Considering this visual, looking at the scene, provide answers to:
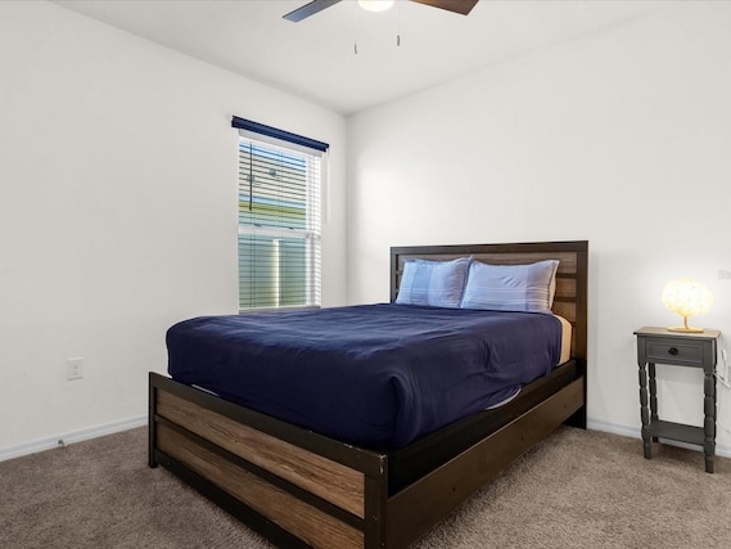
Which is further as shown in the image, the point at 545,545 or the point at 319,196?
the point at 319,196

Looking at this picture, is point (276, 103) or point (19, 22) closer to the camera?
point (19, 22)

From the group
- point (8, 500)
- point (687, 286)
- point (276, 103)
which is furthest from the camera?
point (276, 103)

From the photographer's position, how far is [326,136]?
4.27 m

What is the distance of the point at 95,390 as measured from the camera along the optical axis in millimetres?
2771

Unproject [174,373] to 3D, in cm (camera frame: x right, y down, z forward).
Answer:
(-94, 49, 221)

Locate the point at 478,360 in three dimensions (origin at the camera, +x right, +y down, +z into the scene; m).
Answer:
(0.45, 0.34, 1.82)

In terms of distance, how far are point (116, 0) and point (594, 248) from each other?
3.25 meters

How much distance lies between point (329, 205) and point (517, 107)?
1829mm

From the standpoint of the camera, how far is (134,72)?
293 cm

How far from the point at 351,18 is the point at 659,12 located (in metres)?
1.82

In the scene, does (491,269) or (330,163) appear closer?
(491,269)

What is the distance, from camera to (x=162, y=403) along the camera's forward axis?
2192 mm

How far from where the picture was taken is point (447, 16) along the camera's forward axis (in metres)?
2.74

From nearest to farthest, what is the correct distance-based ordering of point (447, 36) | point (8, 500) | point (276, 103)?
point (8, 500) → point (447, 36) → point (276, 103)

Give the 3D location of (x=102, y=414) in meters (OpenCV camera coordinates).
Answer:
(-1.65, 0.87, 2.79)

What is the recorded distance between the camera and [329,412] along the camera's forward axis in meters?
1.46

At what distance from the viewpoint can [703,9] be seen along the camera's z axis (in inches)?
102

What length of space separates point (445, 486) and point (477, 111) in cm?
287

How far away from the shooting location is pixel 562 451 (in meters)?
2.53

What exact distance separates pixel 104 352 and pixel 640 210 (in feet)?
11.2

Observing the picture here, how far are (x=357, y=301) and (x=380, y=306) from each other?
1.07m

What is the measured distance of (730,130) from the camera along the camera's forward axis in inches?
98.7
